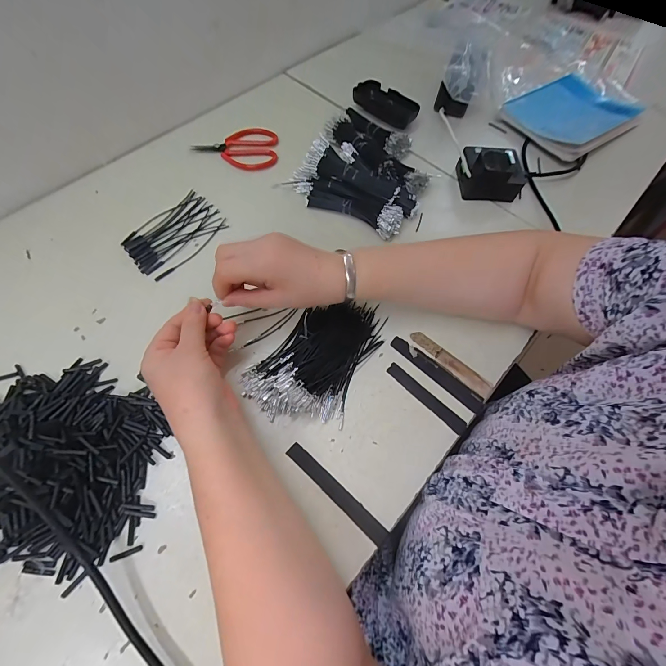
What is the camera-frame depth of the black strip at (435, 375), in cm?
34.9
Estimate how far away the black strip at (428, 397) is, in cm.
33.7
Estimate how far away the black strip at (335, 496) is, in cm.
29.9
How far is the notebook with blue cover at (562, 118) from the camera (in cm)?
53.8
